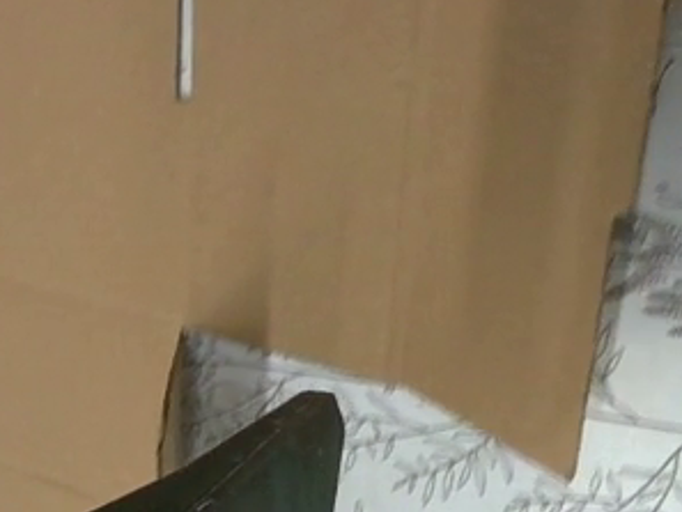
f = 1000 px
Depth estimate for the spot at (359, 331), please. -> approximately 24.8 centimeters
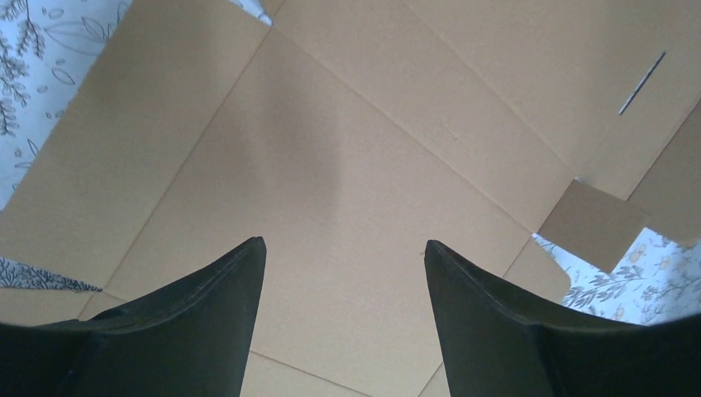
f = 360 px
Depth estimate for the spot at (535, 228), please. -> approximately 29.3 centimeters
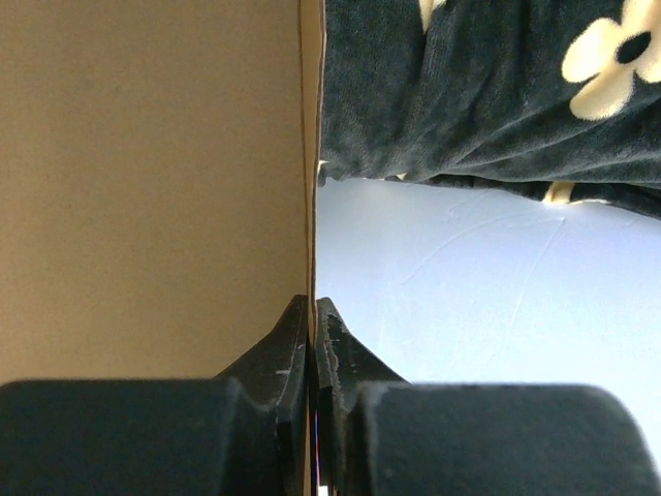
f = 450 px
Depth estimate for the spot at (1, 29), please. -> approximately 15.8 centimeters
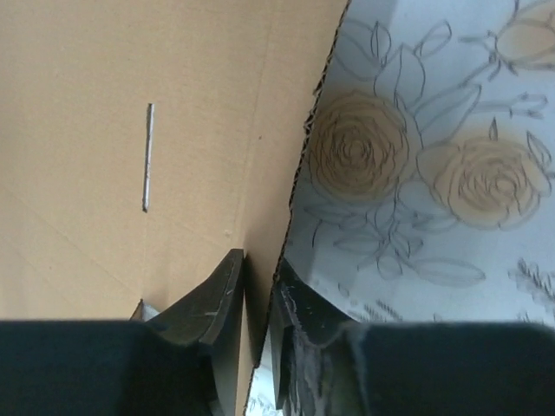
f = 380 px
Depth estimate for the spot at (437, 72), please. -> approximately 11.2 centimeters
